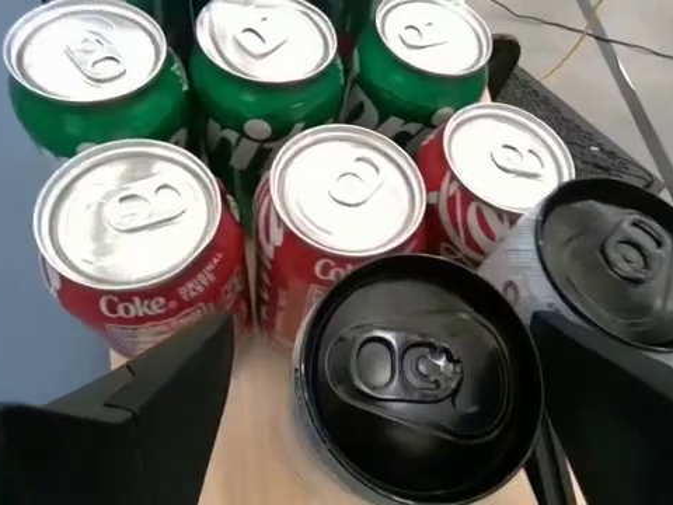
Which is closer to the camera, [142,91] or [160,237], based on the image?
[160,237]

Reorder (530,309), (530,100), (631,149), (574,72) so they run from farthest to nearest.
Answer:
(574,72) → (631,149) → (530,100) → (530,309)

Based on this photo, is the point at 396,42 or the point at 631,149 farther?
the point at 631,149

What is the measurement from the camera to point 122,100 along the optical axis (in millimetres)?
158

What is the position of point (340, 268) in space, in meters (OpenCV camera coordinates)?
(0.001, 0.005, 0.143)

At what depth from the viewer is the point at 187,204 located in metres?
0.14

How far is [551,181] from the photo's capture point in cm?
16.6

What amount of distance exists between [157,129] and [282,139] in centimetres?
4.8

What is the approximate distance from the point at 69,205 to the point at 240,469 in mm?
149

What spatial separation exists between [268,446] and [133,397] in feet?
0.58

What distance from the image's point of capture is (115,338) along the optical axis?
0.15 m

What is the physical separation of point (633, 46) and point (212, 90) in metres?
2.35

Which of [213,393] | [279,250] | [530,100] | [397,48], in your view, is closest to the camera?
[213,393]

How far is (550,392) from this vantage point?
96 mm

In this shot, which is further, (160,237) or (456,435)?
(160,237)

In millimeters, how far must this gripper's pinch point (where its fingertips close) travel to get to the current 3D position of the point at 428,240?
76

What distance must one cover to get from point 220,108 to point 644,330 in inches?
6.30

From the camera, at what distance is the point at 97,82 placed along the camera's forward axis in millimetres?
157

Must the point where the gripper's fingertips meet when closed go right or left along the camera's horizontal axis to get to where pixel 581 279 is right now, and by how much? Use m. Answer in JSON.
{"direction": "right", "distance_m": 0.048}

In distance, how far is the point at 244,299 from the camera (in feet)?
0.58

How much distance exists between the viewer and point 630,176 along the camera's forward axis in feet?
2.57

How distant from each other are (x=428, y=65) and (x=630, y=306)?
125 millimetres

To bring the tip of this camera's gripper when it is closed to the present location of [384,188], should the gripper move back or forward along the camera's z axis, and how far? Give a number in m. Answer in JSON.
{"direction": "forward", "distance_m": 0.044}

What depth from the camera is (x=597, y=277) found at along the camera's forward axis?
11.2 centimetres

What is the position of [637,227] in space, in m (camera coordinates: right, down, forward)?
(0.082, -0.007, 0.122)

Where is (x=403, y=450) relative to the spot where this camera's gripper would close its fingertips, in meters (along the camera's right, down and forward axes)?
(0.002, 0.022, -0.016)

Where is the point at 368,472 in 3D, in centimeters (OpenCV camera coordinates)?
(0.6, 4.4, 9.1)
